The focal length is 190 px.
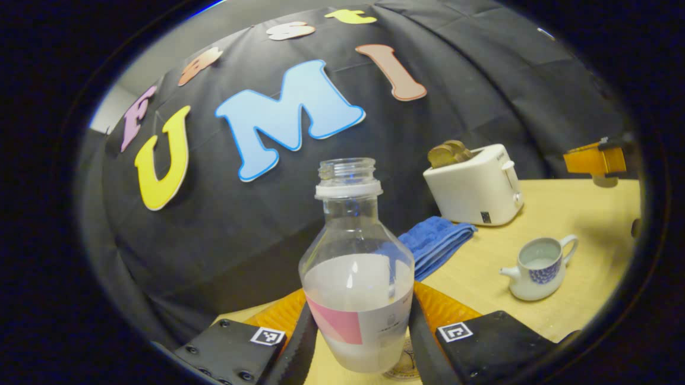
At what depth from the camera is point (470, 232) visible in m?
0.299

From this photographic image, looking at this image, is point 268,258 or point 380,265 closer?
point 380,265

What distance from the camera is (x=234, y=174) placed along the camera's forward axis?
1.392 feet

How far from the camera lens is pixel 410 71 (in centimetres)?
43.6

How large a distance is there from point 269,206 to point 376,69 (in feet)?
1.693

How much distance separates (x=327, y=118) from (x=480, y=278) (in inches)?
18.85

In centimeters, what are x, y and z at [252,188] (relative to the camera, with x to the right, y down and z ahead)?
(-22.0, -1.4, 42.8)

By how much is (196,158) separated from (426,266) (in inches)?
25.21

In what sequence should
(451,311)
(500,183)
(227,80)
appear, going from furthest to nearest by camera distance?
(227,80), (500,183), (451,311)

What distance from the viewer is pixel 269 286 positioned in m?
0.440

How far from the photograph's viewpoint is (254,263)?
435mm

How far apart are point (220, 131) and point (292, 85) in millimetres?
238

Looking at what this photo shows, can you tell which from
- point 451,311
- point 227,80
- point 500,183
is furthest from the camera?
point 227,80

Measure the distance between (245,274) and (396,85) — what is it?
0.733 metres

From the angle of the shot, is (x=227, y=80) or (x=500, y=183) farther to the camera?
(x=227, y=80)

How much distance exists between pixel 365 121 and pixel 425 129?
159 millimetres

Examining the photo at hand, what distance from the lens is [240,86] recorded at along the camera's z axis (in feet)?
1.360

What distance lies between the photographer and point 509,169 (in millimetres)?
250

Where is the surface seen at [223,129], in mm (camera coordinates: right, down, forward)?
(-329, -196, 418)

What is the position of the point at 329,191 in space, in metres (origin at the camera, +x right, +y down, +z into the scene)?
(-0.006, -0.001, 0.088)

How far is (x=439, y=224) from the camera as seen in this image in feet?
1.267

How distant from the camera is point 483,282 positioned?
7.07 inches
